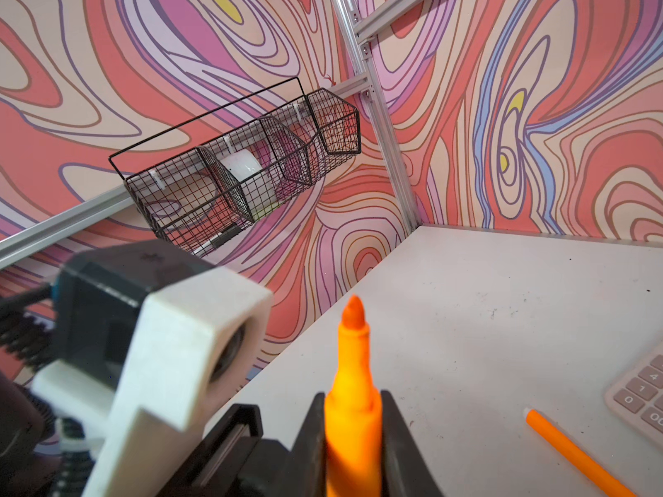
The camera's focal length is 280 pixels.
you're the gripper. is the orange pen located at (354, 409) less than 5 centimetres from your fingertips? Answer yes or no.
yes

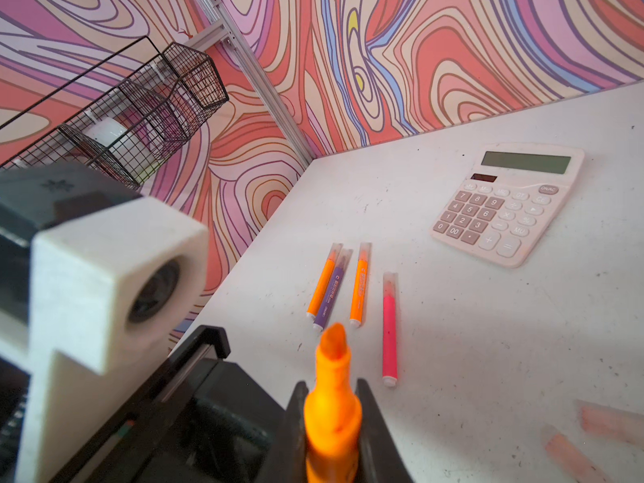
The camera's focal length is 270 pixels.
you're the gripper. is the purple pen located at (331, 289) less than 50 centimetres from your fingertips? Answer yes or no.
yes

